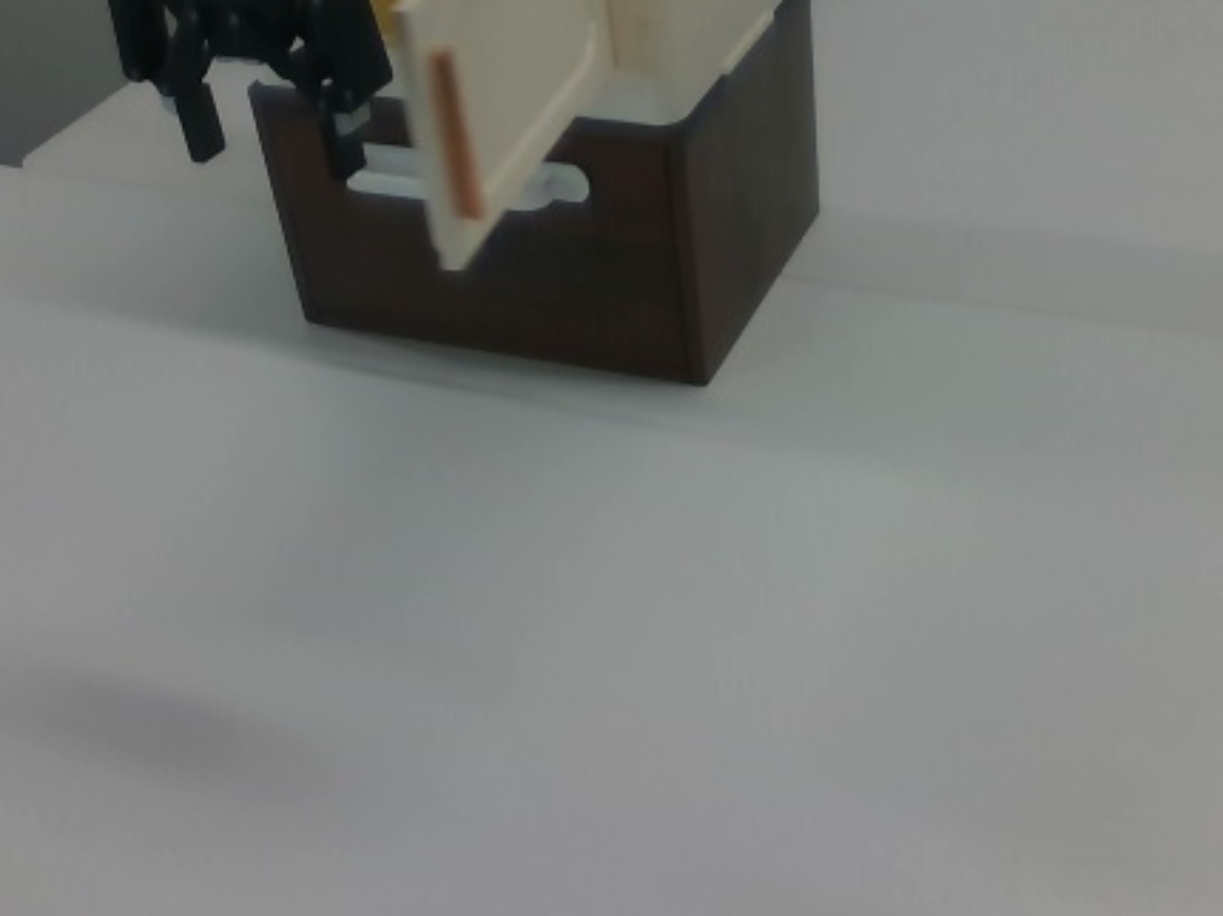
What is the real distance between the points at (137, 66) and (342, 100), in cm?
12.5
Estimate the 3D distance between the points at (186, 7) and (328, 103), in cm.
8.4
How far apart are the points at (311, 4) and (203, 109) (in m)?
0.12
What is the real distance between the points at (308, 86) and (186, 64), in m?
0.07
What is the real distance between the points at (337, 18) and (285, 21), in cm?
3.3
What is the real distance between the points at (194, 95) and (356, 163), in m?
0.10
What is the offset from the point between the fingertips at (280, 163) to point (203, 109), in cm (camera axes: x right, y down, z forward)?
-4.1, -2.9, 1.0
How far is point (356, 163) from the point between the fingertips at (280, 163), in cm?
5.5
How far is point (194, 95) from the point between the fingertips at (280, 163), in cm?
5.7
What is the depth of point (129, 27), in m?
0.87
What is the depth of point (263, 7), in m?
0.82
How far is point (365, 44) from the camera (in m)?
0.82
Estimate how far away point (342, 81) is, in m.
0.82
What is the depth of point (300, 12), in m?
0.83
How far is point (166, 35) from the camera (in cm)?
88.8
